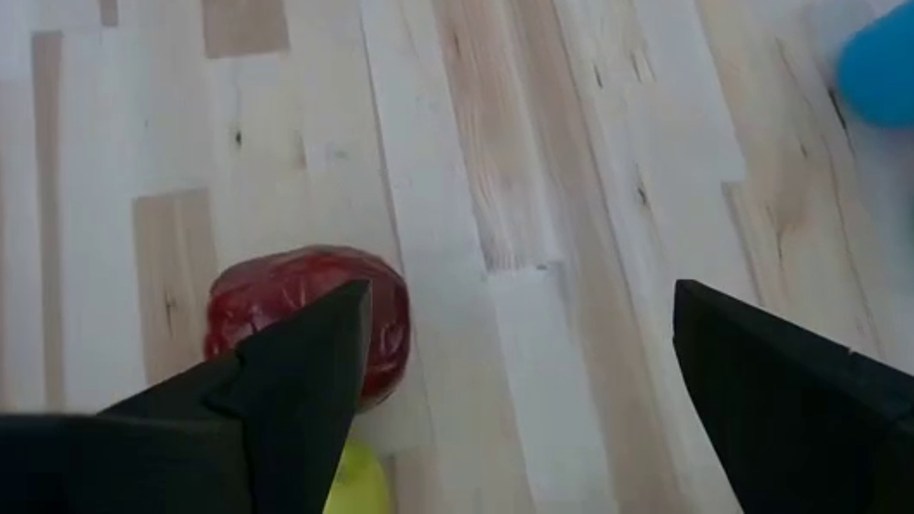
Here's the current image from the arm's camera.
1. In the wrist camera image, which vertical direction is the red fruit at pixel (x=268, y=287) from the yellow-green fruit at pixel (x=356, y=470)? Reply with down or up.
Up.
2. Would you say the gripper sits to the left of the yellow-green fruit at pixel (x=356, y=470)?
No.
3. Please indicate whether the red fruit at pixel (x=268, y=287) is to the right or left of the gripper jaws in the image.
Left.
